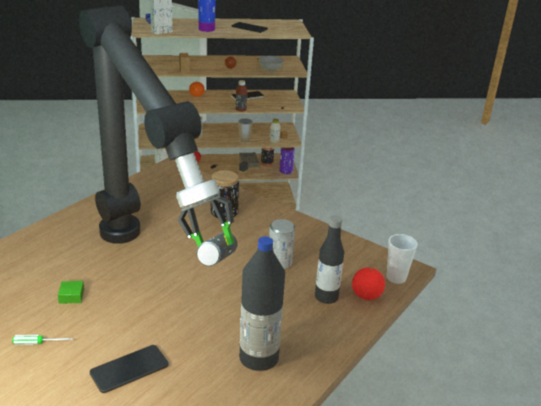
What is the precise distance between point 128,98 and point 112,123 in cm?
308.4

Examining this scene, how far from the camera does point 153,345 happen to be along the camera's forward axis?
58.29 inches

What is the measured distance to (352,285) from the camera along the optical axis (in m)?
1.657

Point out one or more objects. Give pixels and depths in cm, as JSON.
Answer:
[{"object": "bottle", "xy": [261, 308], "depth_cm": 135.2}]

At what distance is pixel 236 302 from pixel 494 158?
9.685 feet

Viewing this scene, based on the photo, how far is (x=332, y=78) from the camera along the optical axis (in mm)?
4769

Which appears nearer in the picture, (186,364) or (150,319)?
(186,364)

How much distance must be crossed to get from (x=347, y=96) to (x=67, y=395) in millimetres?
3820

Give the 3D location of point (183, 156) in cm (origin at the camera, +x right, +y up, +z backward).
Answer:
(-18.6, 9.9, -142.5)

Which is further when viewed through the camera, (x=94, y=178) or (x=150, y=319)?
(x=94, y=178)

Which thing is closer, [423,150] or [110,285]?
[110,285]

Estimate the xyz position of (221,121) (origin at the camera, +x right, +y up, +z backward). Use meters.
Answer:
(-0.322, 0.541, -4.411)

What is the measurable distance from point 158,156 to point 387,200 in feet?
4.112

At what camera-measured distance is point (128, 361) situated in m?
1.434

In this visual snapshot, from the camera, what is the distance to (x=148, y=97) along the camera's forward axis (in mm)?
1442

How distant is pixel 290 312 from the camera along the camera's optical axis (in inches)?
63.54

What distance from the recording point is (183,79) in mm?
4298

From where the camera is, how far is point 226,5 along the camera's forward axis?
4401 mm
